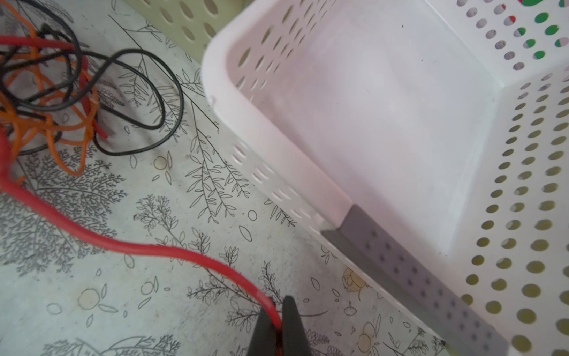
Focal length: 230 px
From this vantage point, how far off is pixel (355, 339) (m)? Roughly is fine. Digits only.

0.16

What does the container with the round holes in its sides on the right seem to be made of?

Plastic

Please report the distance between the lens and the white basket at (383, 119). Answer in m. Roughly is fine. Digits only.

0.20

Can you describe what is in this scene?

A white basket with round holes sits on a pale surface printed with leaves and branches, and part of a greenish container shows at the top edge. Black and orange cables lie tangled at the upper left, and a red cable runs from the left edge to the dark gripper at the bottom.

